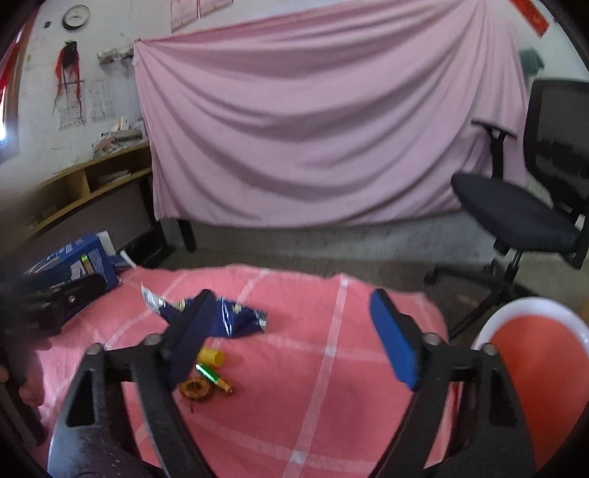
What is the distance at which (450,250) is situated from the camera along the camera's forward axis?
3.046 feet

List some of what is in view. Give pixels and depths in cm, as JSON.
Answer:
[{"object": "green battery", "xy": [214, 379], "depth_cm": 14.3}, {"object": "blue wrapper", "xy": [239, 320], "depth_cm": 18.9}, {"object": "brown coil", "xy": [194, 389], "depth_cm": 13.5}, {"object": "yellow cap", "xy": [211, 356], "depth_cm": 16.3}]

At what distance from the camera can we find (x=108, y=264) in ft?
0.805

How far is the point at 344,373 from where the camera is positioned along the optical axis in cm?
15.1

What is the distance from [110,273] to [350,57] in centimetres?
96.8

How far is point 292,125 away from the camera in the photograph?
0.815 metres

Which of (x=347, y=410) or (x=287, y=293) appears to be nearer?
(x=347, y=410)

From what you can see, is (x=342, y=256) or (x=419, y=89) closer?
(x=419, y=89)

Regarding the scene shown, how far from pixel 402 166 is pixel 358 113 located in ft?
0.867

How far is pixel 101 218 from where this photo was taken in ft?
3.118

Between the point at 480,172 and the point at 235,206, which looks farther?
the point at 235,206

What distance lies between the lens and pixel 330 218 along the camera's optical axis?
934mm

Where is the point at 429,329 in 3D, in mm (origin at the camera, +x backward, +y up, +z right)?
(-188, -100, 145)

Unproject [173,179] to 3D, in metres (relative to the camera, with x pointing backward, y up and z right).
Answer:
(-0.990, 0.267, -0.581)

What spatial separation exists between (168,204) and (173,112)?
0.480m

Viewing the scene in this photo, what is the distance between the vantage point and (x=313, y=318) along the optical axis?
21.0 cm

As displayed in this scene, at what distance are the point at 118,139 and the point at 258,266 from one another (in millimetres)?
994

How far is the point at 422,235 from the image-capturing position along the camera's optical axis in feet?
3.105
